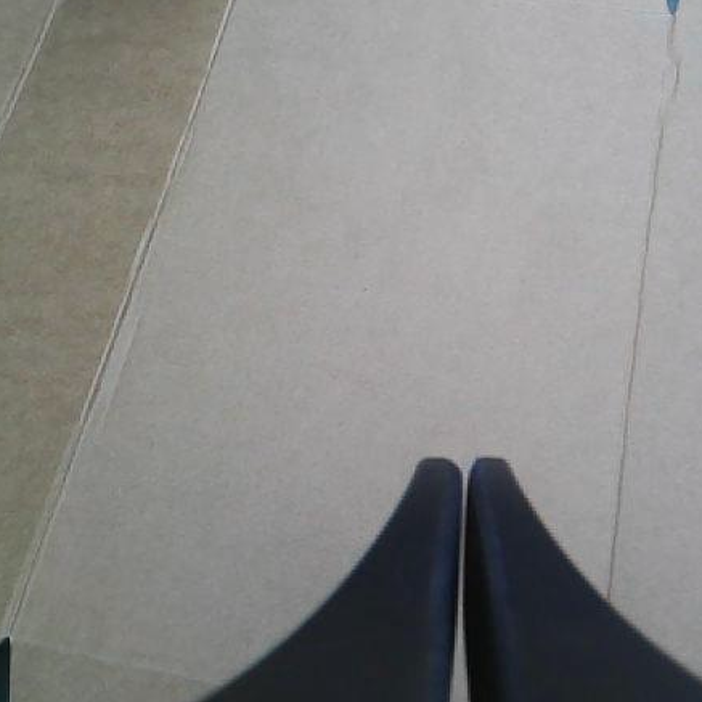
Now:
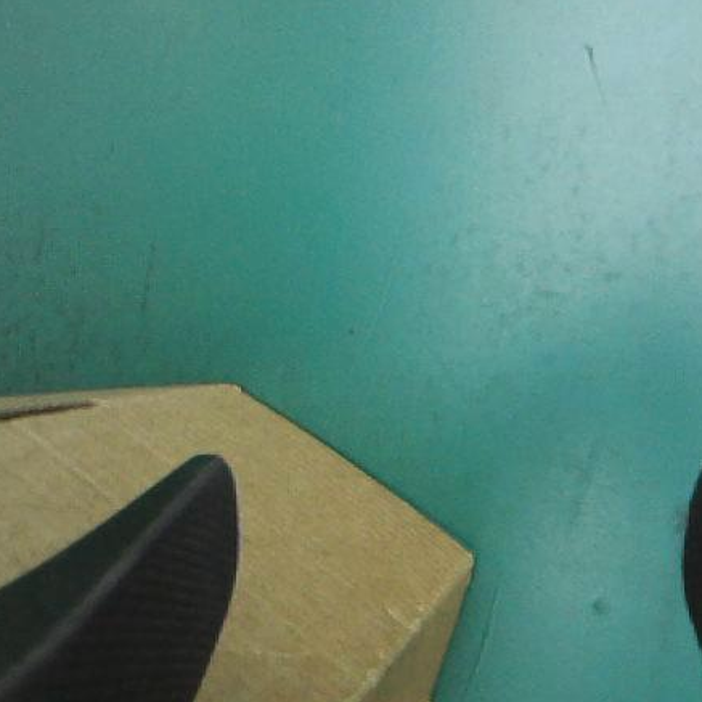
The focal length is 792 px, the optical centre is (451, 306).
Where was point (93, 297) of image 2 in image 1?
out of view
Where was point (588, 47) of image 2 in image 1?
out of view
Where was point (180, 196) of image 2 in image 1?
out of view
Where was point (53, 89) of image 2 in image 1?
out of view
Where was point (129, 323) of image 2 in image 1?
out of view
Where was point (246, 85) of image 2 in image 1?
out of view
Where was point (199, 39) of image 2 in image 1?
out of view
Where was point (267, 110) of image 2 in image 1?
out of view
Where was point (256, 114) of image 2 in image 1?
out of view
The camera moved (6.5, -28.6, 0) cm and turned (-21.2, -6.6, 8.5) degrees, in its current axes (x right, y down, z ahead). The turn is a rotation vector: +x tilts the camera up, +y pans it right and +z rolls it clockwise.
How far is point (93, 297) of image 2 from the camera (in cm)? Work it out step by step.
In image 1: out of view, so can't triangulate
Estimated depth ≈ 28.9 cm
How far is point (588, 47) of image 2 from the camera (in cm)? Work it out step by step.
In image 1: out of view, so can't triangulate
Estimated depth ≈ 24.1 cm
